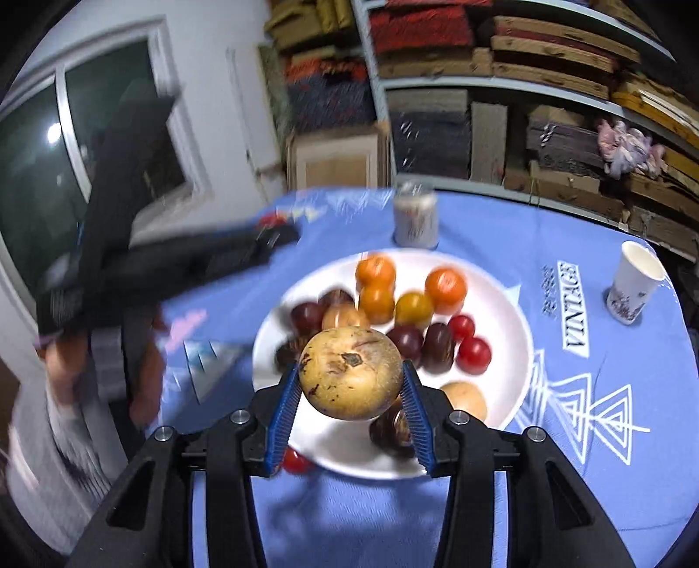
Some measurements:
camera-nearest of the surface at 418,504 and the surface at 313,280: surface at 418,504
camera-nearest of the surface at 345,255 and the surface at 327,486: surface at 327,486
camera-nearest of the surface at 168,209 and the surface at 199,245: surface at 199,245
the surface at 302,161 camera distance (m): 1.402
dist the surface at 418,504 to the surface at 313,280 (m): 0.260
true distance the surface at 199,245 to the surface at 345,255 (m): 0.320
